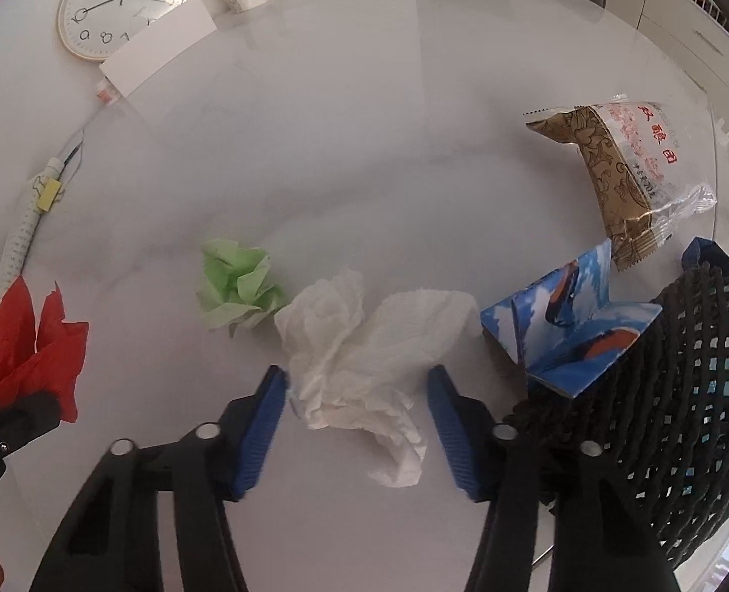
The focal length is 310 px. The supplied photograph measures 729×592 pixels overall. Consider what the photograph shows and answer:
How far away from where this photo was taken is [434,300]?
11.1 cm

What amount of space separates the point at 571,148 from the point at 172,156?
1.003 ft

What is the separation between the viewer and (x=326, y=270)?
149 millimetres

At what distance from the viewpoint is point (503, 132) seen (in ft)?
0.524

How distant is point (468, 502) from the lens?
0.107 m

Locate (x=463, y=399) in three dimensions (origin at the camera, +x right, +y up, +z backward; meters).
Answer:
(0.031, -0.032, -0.088)

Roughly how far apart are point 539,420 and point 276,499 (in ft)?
0.392

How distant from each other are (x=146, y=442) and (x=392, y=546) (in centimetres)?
15.0

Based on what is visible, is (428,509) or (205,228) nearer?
(428,509)

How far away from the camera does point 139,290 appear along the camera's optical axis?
168mm

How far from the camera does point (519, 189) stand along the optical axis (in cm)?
14.6

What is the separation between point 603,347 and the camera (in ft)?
0.243

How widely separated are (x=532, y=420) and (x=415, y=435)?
43 mm

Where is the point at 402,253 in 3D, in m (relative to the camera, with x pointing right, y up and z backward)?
(0.018, 0.020, -0.146)

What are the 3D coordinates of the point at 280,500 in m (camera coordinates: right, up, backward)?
(-0.039, -0.097, -0.118)

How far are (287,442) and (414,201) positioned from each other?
134 mm

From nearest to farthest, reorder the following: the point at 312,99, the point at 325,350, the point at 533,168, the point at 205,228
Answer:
the point at 325,350, the point at 533,168, the point at 205,228, the point at 312,99

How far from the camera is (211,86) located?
23.6 centimetres

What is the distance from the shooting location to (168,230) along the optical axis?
0.586ft

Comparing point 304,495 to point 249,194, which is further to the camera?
point 249,194

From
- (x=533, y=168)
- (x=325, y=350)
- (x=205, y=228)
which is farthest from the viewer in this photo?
(x=205, y=228)

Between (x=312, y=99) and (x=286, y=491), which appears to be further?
(x=312, y=99)

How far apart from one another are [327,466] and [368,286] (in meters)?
0.085
